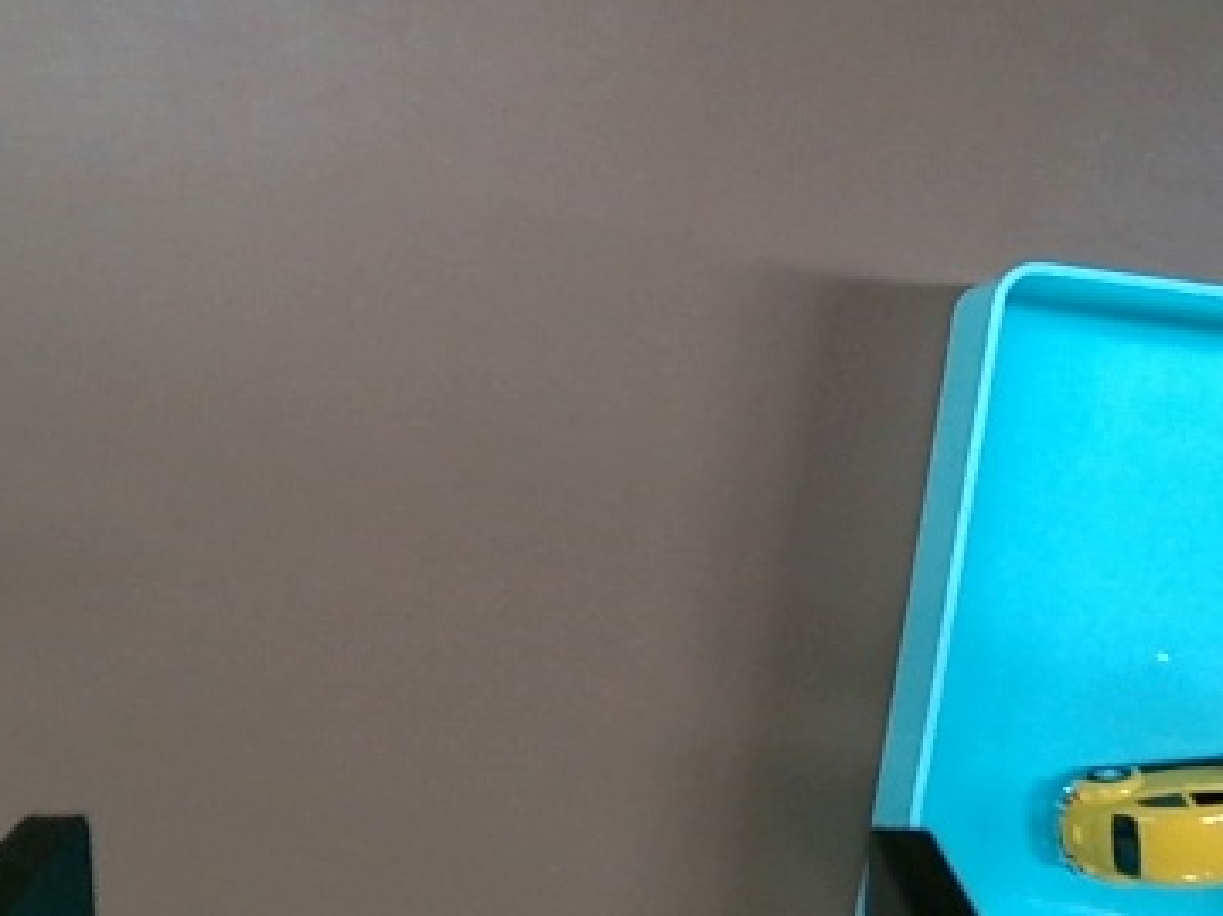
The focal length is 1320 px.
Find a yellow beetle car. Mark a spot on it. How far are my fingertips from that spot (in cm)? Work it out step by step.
Where the fingertips would meet: at (490, 856), depth ≈ 16.4 cm
Yellow beetle car: at (1200, 822), depth ≈ 53.7 cm
Ahead = object depth - fingertip depth = 53.7 - 16.4 = 37.3 cm
Right of the fingertips ≈ 26.7 cm
Down from the fingertips ≈ 12.3 cm
Total distance = √(ahead² + right² + down²) = √(37.3² + 26.7² + 12.3²) = 47.5 cm
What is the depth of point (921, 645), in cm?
51.0
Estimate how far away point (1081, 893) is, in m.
0.580
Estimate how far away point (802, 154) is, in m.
0.562
